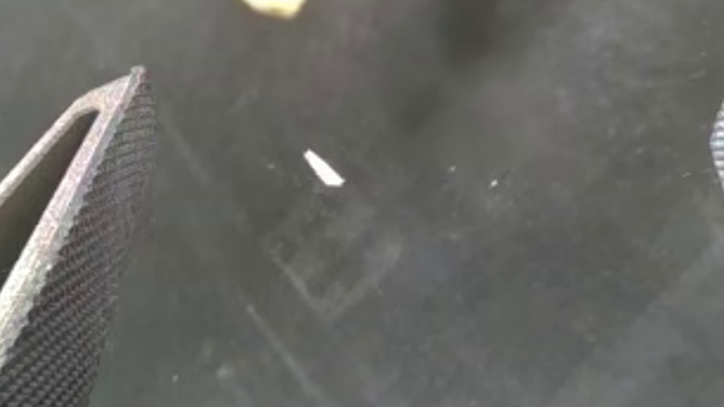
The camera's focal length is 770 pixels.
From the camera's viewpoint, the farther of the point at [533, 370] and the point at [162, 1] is the point at [162, 1].
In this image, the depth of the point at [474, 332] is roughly thirty centimetres.
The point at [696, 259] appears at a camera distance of twenty-eight centimetres.
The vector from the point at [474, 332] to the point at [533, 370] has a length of three centimetres.
